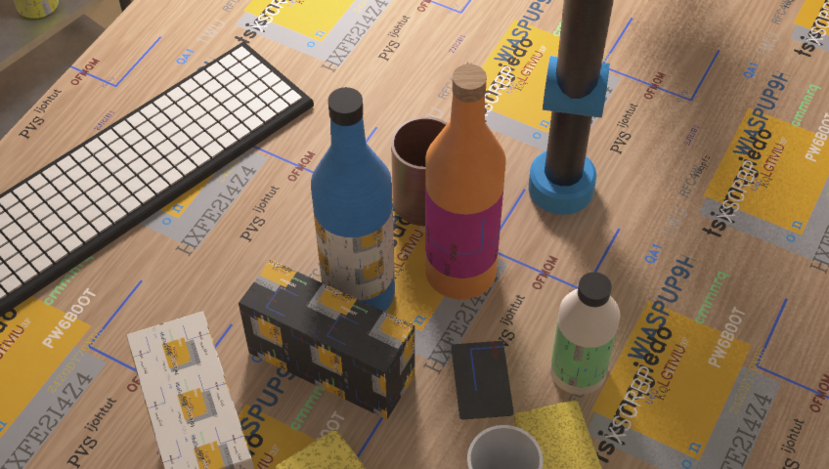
[request] Tell me the distance from the viewpoint to the card at (482, 380). Use meters. Round it. Number only.
[reply] 1.3
[request] What's the z-distance of the point at (320, 294) from the camera in meters? Round it. Number only.
[reply] 1.2
[request] How far away from the viewer does the keyboard at (138, 167) sit in meters? Round it. Number only.
[reply] 1.4
[request] Please report the distance between the lens and the bottle at (354, 208). Use meters. Round it. Number only.
[reply] 1.2
[request] Camera distance of the point at (3, 251) in meters? Round it. Number only.
[reply] 1.4
[request] Need to know the nearer one: the point at (341, 3) or the point at (61, 22).
[reply] point at (341, 3)
[request] Is the point at (389, 342) set back farther from the camera than the point at (20, 15)? Yes or no?
[reply] no
